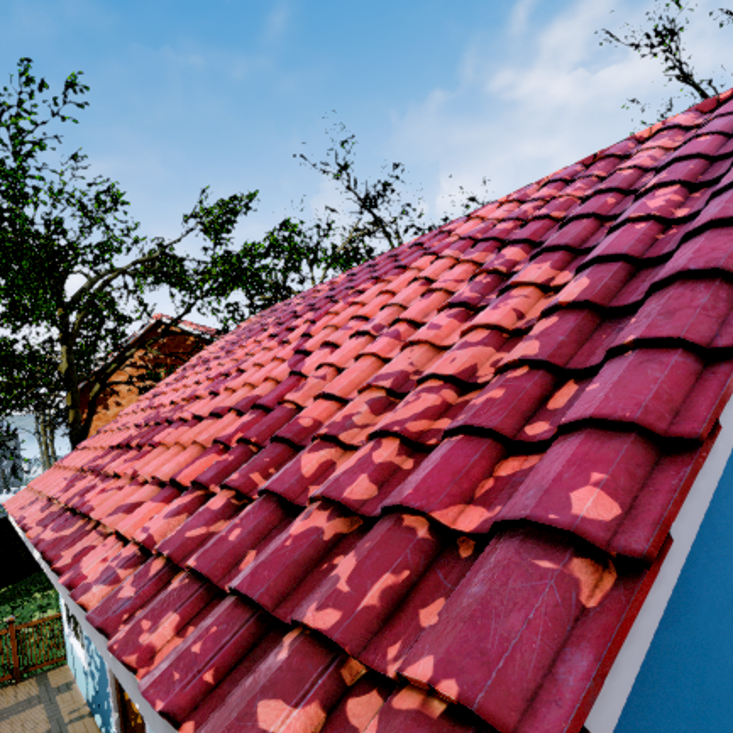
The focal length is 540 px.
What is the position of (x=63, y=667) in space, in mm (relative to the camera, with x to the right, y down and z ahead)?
(-5362, 5340, 8887)

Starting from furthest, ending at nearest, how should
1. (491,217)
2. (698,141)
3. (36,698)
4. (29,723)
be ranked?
1. (36,698)
2. (29,723)
3. (491,217)
4. (698,141)

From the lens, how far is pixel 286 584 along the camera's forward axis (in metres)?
2.15

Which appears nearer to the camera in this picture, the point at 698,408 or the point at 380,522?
the point at 698,408

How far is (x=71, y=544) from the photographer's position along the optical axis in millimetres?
4389

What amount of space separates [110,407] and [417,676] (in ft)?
88.6

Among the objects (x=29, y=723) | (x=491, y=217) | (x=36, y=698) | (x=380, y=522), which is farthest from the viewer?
(x=36, y=698)

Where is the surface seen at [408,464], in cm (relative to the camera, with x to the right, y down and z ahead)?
(19, 46, 257)

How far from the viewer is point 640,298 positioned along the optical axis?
270cm

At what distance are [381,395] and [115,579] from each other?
203cm

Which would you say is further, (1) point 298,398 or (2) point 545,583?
(1) point 298,398

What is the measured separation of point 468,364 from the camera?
304cm

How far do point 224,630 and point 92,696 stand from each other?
7.13 meters

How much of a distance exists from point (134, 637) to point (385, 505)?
133cm

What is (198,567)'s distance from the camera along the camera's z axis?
8.42ft

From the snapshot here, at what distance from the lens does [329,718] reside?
1.54 metres

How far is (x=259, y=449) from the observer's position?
155 inches

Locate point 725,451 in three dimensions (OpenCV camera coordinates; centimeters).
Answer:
(113, 27, 187)

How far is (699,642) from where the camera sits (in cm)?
224

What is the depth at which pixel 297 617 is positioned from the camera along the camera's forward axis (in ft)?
6.05

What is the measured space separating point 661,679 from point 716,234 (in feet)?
6.28

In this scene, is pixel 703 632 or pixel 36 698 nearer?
pixel 703 632

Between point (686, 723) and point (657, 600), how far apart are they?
99 cm
